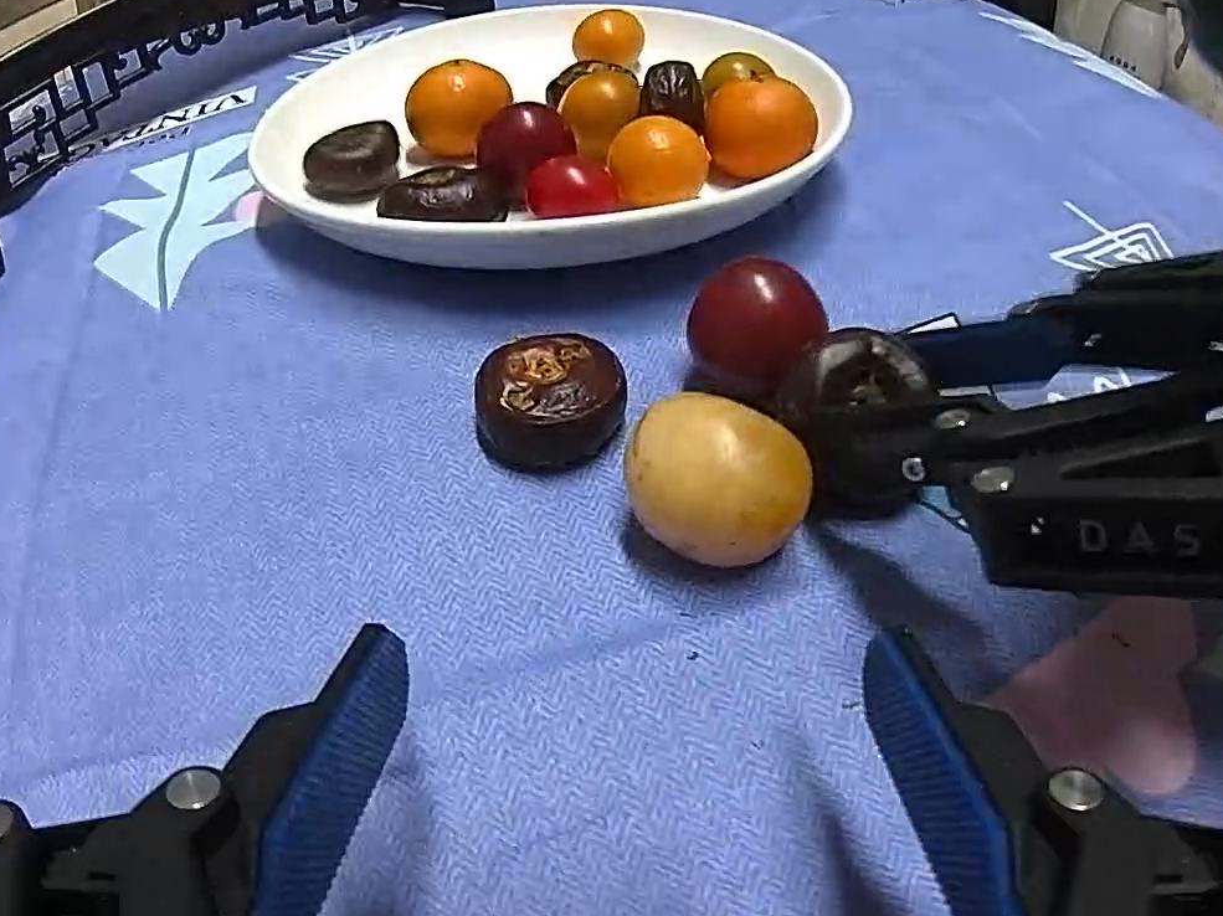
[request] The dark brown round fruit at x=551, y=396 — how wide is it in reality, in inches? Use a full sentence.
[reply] The dark brown round fruit at x=551, y=396 is approximately 1.5 inches in width.
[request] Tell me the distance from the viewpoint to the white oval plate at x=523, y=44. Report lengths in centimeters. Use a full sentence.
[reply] Relative to the camera, the white oval plate at x=523, y=44 sits at a depth of 37.9 centimeters.
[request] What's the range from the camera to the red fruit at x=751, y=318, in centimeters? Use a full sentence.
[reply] Measured from the camera, the red fruit at x=751, y=318 is 19.4 centimeters away.
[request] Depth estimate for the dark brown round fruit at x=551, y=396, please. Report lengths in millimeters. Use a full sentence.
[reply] Relative to the camera, the dark brown round fruit at x=551, y=396 sits at a depth of 193 millimeters.
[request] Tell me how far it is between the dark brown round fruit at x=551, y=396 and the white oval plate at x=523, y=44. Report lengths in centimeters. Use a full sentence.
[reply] The distance from the dark brown round fruit at x=551, y=396 to the white oval plate at x=523, y=44 is 28.3 centimeters.
